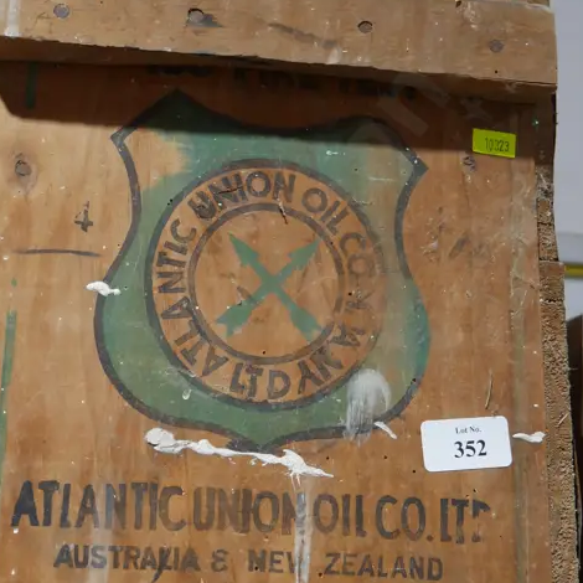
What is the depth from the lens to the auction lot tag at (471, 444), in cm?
43.0
